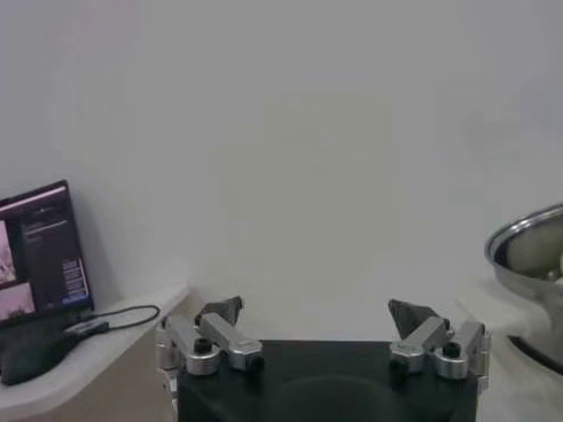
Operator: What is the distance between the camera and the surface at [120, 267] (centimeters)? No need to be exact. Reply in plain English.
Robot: I'd say 73 centimeters.
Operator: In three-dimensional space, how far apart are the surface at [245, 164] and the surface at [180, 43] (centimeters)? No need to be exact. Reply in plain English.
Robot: Around 25 centimeters.
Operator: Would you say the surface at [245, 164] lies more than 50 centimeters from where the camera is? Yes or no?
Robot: yes
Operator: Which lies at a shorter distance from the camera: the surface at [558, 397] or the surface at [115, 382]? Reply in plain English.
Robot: The surface at [558, 397] sits closer.
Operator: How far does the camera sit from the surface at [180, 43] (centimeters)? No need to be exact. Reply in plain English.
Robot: Approximately 69 centimeters.
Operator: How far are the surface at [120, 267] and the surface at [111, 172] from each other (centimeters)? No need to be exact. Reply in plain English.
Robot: Around 18 centimeters, point to point.
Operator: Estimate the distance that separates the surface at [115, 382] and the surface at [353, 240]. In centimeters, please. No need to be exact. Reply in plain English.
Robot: About 54 centimeters.
